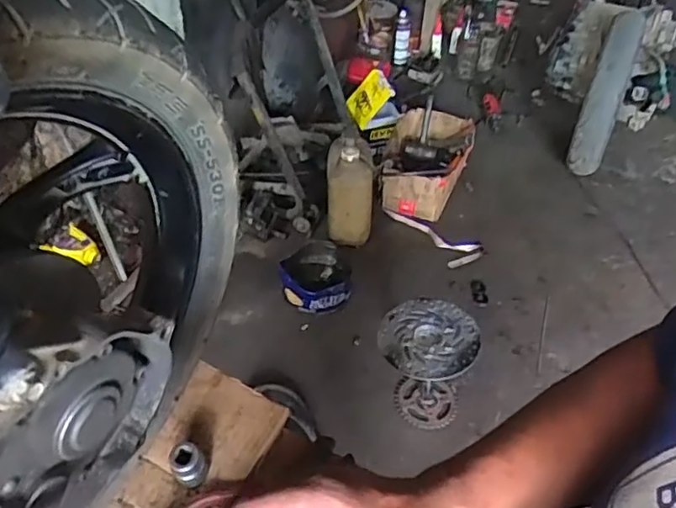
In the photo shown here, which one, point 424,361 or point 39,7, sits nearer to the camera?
point 39,7

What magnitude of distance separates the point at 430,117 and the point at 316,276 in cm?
64.6

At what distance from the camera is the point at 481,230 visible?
1.89 metres

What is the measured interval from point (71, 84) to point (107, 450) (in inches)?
9.74

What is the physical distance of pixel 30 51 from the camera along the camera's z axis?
0.29 m

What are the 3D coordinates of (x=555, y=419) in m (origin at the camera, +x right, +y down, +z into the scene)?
(0.136, 0.103, 0.392)

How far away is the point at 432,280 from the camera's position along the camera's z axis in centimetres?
176.3

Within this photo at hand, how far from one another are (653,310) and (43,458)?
167.0 centimetres

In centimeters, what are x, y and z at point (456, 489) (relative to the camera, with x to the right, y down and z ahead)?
(6.7, 13.3, 35.5)

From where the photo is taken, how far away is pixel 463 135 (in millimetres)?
1953

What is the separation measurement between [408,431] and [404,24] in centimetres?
162.5

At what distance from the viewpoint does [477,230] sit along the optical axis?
1.89 metres

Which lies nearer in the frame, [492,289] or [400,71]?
[492,289]

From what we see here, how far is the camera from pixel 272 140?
1749 millimetres

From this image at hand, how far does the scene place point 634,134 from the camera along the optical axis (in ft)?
7.07

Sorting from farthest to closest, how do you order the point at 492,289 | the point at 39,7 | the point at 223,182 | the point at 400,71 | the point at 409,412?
the point at 400,71, the point at 492,289, the point at 409,412, the point at 223,182, the point at 39,7

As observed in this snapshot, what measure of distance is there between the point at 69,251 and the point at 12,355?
154.3 cm

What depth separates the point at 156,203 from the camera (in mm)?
500

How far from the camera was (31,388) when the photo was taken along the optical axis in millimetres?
300

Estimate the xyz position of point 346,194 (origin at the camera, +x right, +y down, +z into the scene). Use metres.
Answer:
(0.023, -0.157, 1.659)

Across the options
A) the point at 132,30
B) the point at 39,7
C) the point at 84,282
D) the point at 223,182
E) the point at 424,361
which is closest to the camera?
the point at 39,7

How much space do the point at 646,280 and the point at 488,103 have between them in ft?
3.04

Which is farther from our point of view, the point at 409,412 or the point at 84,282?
the point at 409,412
